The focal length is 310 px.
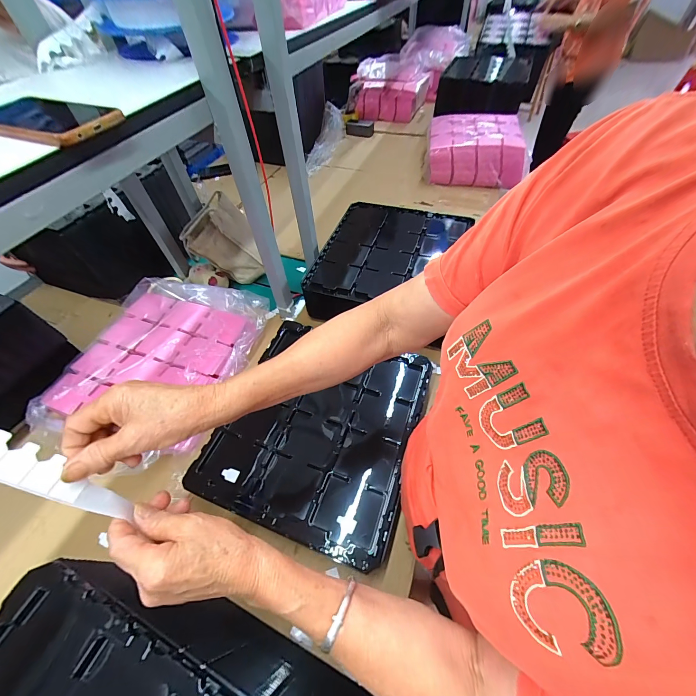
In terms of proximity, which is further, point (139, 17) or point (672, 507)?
point (139, 17)

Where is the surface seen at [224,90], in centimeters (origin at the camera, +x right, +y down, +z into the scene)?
(-17.1, -35.6, 42.9)

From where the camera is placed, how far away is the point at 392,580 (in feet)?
1.527

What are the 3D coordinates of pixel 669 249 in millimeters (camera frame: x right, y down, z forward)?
(156, -48, 150)

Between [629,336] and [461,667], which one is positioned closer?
[629,336]

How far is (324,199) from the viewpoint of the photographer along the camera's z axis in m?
1.103

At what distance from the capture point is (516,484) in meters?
0.202

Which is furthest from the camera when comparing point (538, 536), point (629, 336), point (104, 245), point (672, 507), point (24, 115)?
point (104, 245)

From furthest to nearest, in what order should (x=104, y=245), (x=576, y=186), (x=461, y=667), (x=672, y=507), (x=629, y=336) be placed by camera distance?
(x=104, y=245) → (x=461, y=667) → (x=576, y=186) → (x=629, y=336) → (x=672, y=507)

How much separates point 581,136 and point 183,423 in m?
0.369

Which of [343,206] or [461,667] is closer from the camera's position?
[461,667]

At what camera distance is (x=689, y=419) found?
0.131 meters

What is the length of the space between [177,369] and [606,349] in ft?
2.291

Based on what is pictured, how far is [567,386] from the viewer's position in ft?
0.603

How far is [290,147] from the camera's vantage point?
2.047 feet

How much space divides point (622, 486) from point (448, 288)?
188 millimetres

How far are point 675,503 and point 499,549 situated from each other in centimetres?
9.6

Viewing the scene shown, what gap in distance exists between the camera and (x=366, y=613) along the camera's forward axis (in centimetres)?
26.0

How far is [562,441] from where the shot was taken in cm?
18.4

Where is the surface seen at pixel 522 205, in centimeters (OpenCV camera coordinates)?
(13.0, -10.7, 23.1)

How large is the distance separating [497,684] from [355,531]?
0.255 m

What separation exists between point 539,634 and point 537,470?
0.083 metres

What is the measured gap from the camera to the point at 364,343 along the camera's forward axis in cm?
35.2
